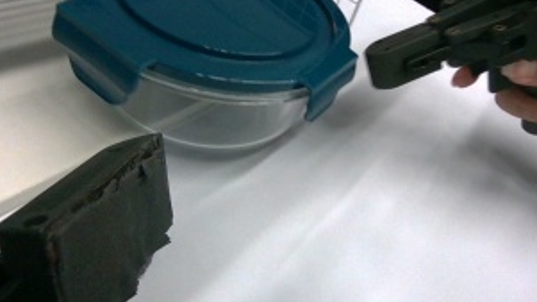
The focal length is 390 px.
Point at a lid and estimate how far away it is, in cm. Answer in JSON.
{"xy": [190, 8], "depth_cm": 20.0}
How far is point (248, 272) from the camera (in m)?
0.196
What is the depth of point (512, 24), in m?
0.191
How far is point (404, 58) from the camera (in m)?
0.208
